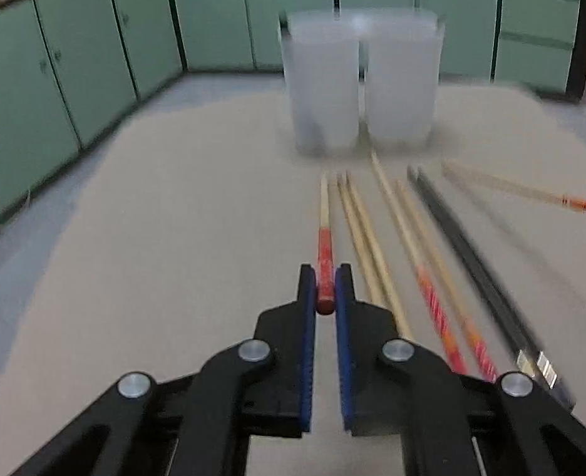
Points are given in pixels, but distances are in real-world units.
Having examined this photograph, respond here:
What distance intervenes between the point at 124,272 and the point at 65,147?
142.0 centimetres

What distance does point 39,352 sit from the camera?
0.770ft

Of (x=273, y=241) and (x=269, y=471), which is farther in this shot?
(x=273, y=241)

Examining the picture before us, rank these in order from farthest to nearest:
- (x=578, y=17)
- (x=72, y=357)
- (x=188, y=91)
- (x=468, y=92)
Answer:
(x=188, y=91) > (x=578, y=17) > (x=468, y=92) > (x=72, y=357)

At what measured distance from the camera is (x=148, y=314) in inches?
10.09

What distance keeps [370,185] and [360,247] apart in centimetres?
7.9

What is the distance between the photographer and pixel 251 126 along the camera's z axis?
1.420ft

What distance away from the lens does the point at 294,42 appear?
29.7 centimetres

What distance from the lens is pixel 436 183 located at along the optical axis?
321mm

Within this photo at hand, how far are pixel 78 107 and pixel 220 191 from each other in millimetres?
1430

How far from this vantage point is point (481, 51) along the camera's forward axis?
140.7 centimetres

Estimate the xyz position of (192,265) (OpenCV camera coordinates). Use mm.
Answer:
(-76, 22, 286)

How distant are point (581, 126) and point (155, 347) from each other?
5.753 ft

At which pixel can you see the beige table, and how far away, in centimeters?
(172, 248), 30.1 centimeters

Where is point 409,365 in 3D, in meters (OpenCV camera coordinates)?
(0.024, 0.028, 0.077)

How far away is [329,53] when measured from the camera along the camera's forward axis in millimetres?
301

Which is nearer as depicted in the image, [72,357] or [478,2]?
[72,357]

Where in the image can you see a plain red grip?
(325,266)

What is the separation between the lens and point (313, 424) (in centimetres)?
18.9
